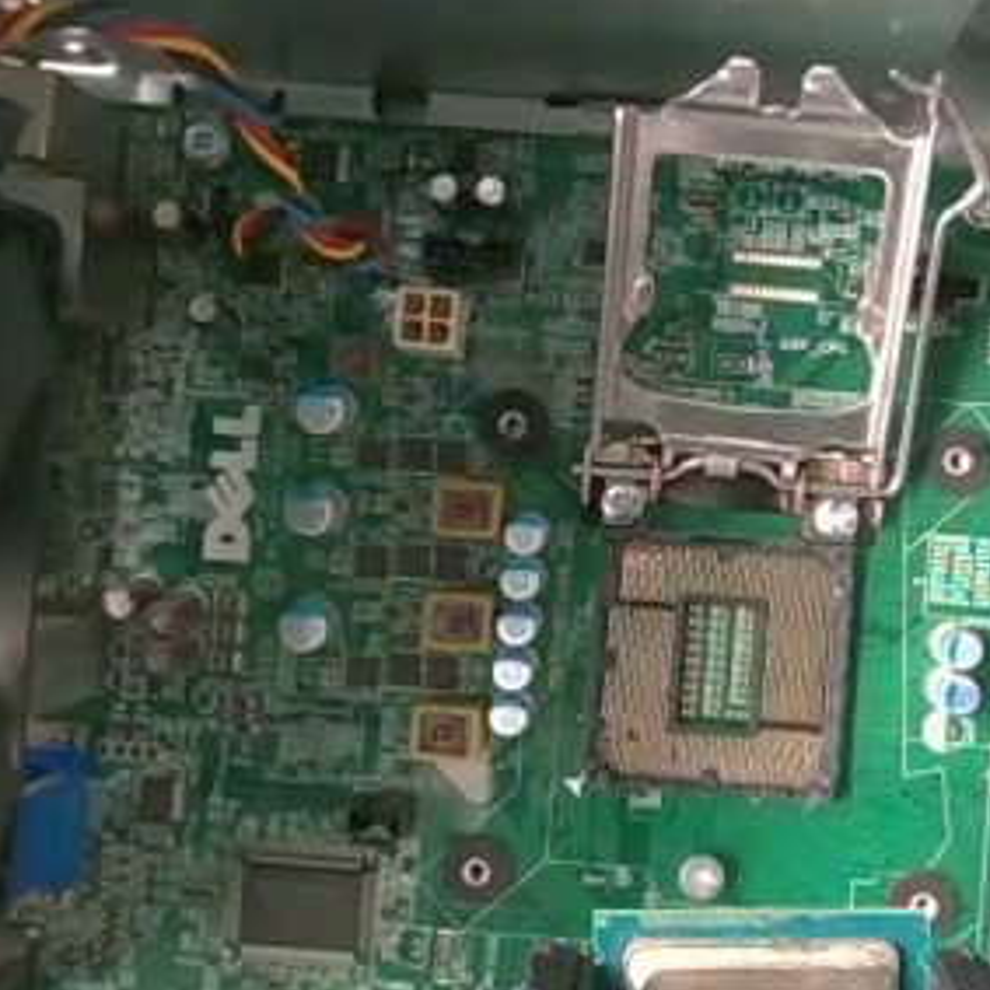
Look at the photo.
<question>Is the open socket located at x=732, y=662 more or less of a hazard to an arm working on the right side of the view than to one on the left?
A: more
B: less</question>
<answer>A</answer>
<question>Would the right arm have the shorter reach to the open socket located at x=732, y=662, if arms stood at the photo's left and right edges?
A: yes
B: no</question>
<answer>A</answer>
